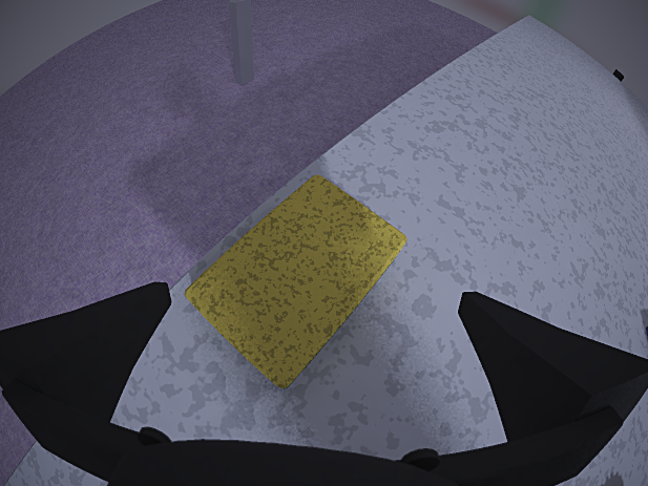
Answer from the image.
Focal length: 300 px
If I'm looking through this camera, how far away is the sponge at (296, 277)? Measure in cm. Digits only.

14.8

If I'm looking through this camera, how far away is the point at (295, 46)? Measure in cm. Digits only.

190.1

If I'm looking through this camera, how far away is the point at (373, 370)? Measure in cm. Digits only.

15.4

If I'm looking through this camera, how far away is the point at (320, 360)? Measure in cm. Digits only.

15.4

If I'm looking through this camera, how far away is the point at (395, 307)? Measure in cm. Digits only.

17.3

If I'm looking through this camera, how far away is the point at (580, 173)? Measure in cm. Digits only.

27.0

